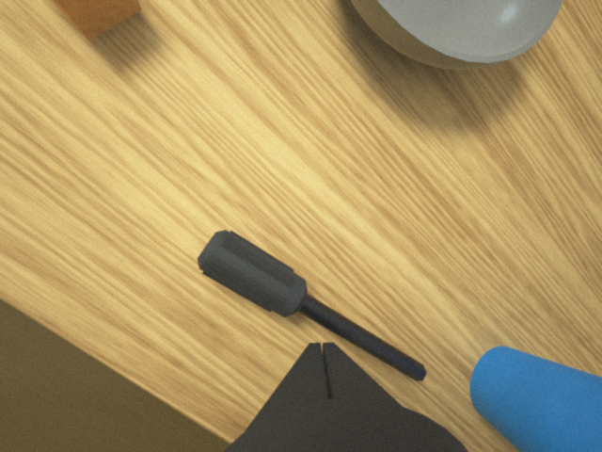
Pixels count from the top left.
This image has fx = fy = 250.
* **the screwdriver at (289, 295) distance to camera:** 10.9 cm
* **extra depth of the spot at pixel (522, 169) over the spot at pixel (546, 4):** 3.9 cm
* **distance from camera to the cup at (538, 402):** 12.7 cm
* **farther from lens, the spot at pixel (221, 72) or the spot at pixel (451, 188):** the spot at pixel (451, 188)
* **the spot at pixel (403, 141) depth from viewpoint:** 14.8 cm
